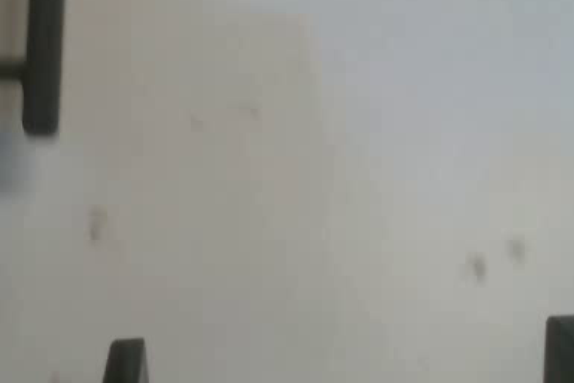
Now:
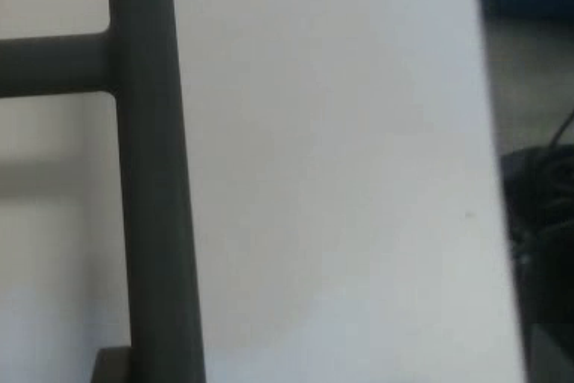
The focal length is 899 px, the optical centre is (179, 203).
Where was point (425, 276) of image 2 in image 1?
out of view
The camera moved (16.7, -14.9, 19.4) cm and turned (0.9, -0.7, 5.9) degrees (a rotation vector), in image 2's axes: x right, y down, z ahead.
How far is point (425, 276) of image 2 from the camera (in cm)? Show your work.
In image 1: out of view, so can't triangulate
Depth by eye ≈ 26.2 cm
